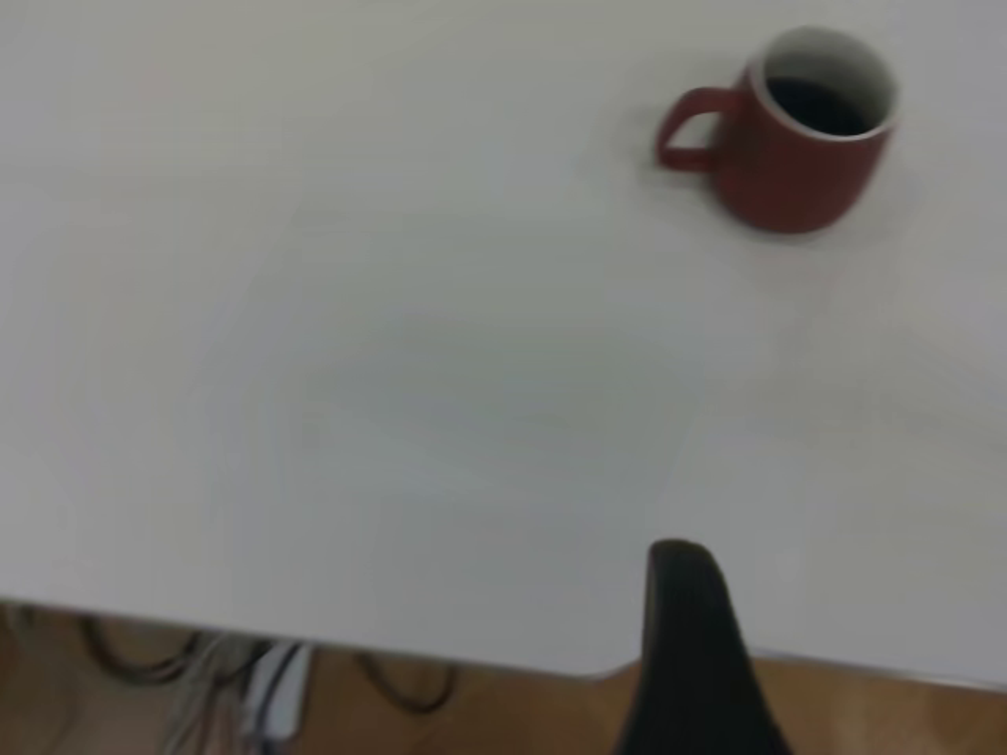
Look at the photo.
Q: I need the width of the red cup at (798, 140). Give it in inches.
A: ~4 inches
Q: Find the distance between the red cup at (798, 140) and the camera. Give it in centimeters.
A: ~50 centimeters
